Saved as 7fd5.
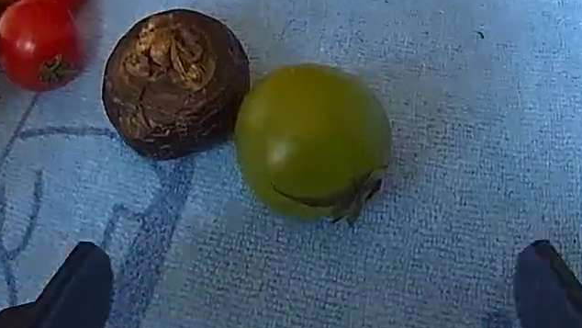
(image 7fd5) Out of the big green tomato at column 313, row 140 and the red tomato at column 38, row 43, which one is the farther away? That's the red tomato.
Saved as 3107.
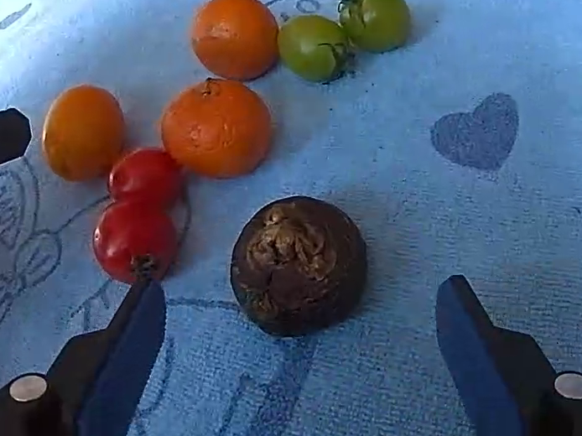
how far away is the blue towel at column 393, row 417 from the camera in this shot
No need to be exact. 5 in.
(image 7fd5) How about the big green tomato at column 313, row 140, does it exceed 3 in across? no
